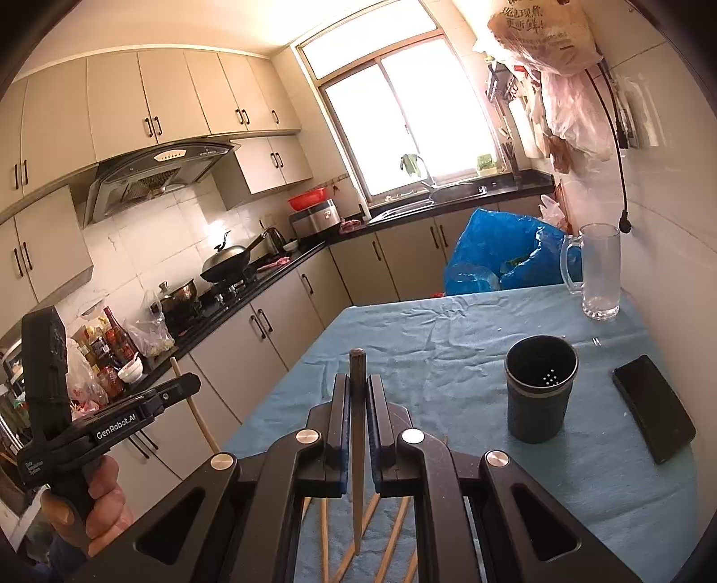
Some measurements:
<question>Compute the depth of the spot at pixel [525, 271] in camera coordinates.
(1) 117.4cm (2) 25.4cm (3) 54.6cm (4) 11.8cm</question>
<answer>3</answer>
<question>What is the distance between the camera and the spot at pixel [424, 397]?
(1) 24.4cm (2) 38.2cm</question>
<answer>2</answer>
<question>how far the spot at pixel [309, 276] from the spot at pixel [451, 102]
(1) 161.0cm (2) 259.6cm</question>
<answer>1</answer>
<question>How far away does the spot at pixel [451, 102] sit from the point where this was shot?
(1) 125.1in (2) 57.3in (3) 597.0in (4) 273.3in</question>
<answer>2</answer>
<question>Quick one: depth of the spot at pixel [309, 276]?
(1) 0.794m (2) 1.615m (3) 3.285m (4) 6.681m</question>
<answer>2</answer>
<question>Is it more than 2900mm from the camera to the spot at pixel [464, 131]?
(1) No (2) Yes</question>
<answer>1</answer>
